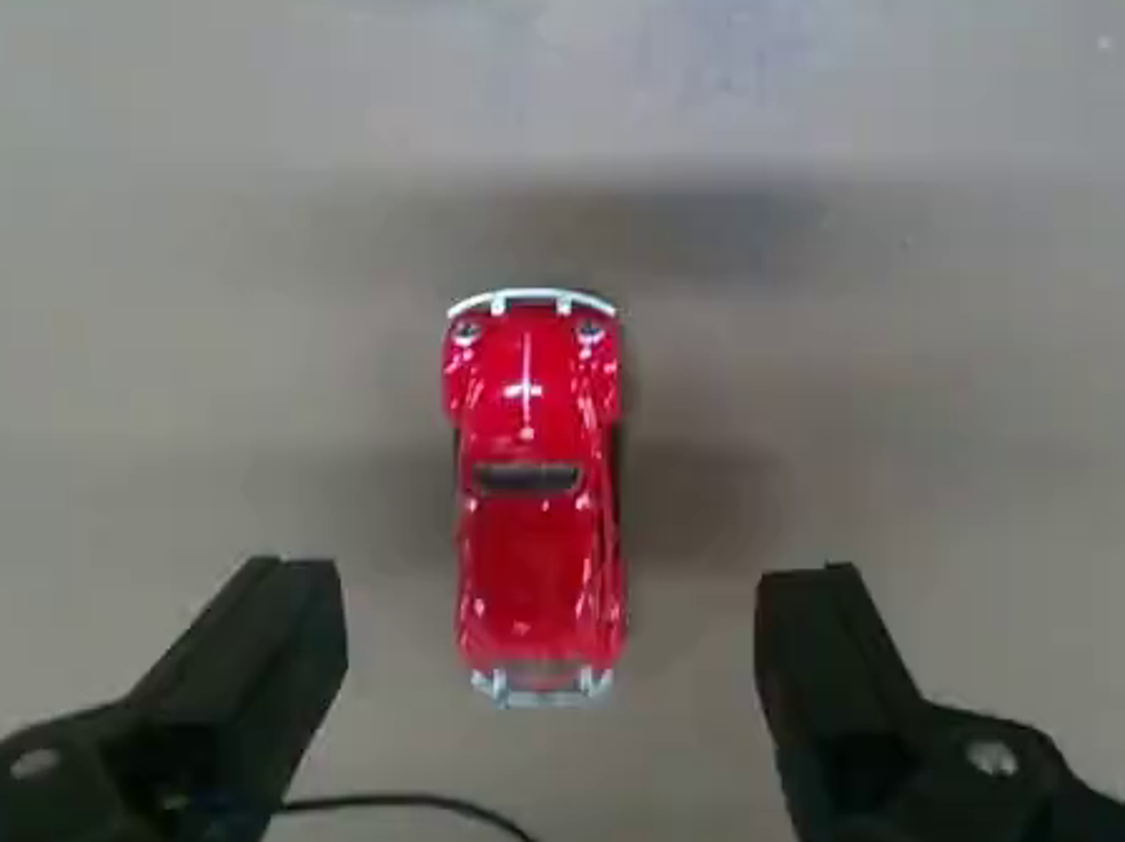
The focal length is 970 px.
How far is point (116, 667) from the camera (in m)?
0.283
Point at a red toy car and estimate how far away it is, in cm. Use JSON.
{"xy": [537, 499], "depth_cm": 23.7}
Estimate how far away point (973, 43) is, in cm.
24.4
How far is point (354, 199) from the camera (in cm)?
25.6
